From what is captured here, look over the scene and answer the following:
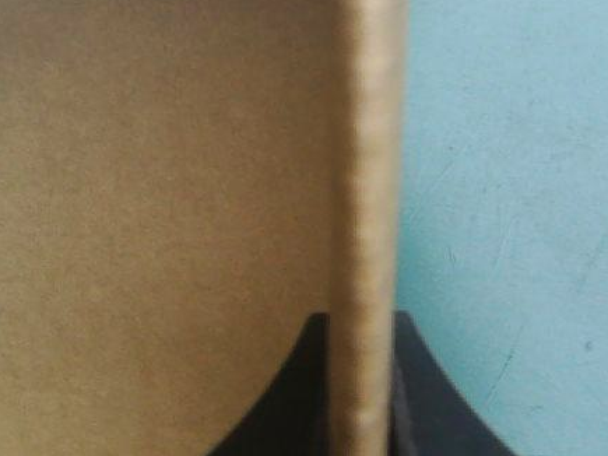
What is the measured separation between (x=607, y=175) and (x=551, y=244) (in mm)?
45

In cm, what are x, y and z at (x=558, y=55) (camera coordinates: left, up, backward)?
(-13.2, 9.0, -34.7)

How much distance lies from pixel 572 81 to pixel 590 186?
0.056 meters

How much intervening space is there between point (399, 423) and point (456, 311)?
0.258 meters

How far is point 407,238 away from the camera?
1.133 feet

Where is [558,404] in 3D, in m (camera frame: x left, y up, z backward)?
(-0.119, -0.082, -0.323)

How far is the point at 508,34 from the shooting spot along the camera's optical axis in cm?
35.3

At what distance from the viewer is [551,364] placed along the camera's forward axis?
1.069 feet

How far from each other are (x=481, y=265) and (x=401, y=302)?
43 mm

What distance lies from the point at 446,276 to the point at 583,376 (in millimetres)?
78

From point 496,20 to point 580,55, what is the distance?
0.047 metres

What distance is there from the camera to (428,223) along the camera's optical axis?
344mm

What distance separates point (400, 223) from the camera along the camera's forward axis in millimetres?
346

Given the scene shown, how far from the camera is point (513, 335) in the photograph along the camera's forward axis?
0.330m

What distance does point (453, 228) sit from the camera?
342mm

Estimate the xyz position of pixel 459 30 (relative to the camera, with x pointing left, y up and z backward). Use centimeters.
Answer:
(-8.2, 10.5, -35.8)

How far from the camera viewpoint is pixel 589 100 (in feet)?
1.118

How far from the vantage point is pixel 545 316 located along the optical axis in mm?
329
